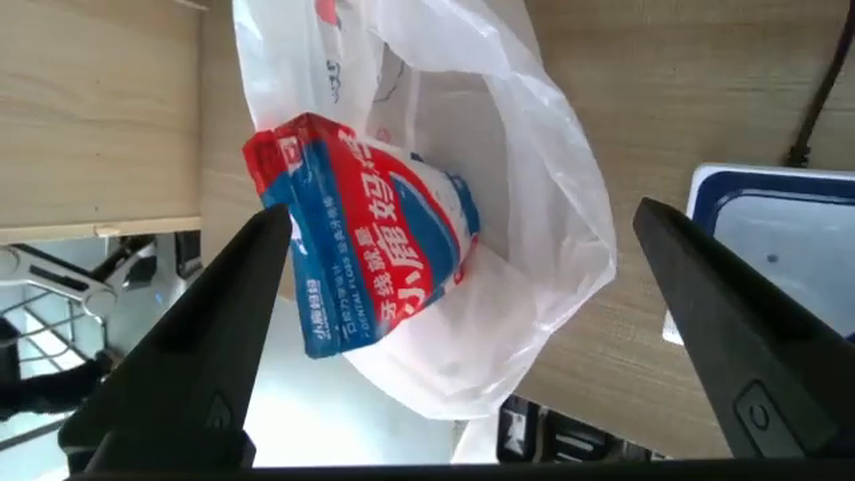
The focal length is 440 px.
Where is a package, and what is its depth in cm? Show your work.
Position in the image: (374, 267)
Endpoints: (341, 123), (403, 319)
Span in the image = sqrt((403 - 341)**2 + (319 - 123)**2) = 206 px
Actual span ~ 13.5 cm
Distance = focal length * actual span / span in the image = 440 * 13.5 / 206 = 28.8 cm
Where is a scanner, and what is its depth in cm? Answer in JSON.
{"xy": [774, 267], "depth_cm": 20.9}
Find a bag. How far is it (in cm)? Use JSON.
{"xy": [548, 159], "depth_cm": 28.0}
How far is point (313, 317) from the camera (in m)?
0.25
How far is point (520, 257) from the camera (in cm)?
33.1
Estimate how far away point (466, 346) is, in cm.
32.0
